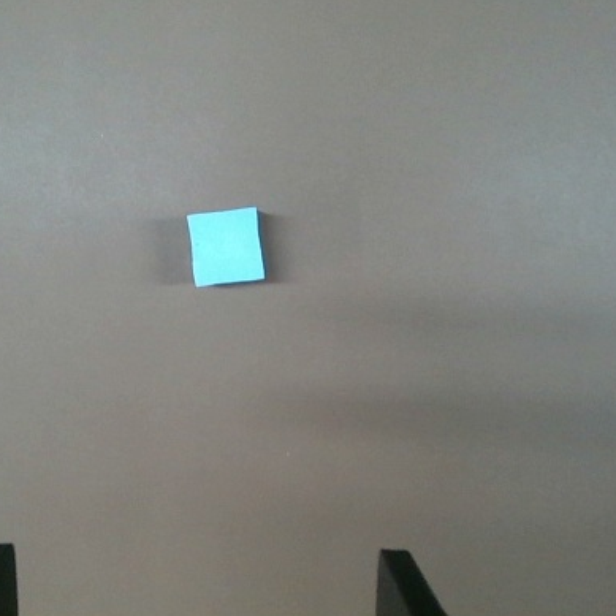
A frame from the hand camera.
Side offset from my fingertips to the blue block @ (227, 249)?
0.2 cm to the right
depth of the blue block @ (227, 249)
around 51.3 cm
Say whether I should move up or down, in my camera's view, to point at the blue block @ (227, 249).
up
